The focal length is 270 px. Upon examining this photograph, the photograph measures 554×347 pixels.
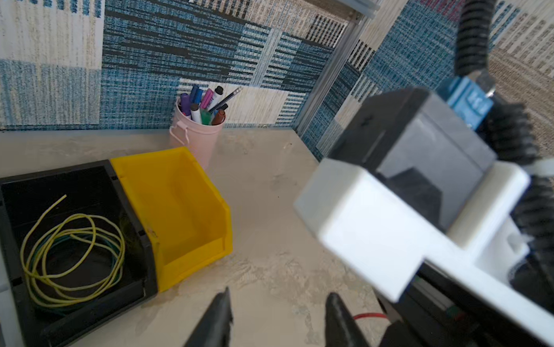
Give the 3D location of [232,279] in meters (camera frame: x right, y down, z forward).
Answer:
(-0.071, 0.155, 0.432)

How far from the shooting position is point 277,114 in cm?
80.0

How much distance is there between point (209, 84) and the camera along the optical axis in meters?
0.60

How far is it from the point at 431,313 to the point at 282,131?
0.72 m

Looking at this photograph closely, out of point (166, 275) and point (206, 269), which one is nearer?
point (166, 275)

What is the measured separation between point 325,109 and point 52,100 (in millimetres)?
657

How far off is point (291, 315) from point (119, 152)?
0.40 m

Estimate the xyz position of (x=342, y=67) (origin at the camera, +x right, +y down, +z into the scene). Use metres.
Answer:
(0.188, -0.290, 0.754)

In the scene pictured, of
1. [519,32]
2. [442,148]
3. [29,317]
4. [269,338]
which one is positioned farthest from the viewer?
[519,32]

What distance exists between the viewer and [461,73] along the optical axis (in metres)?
0.09

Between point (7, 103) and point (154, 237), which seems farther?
point (7, 103)

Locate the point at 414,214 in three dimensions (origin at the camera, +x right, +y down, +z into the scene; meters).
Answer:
(0.034, 0.009, 0.067)

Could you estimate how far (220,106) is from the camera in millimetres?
512

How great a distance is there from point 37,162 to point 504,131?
55.5cm

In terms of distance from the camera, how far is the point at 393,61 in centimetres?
64.7

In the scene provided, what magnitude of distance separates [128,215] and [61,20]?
30.1 cm

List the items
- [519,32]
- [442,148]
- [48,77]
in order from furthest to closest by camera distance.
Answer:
[519,32] > [48,77] > [442,148]

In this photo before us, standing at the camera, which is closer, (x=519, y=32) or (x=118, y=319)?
(x=118, y=319)

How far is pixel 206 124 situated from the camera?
50.1cm

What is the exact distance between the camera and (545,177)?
2.98 inches

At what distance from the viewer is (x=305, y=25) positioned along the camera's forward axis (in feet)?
2.07

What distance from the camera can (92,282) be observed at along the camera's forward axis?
13.30 inches

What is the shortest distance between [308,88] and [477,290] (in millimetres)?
780
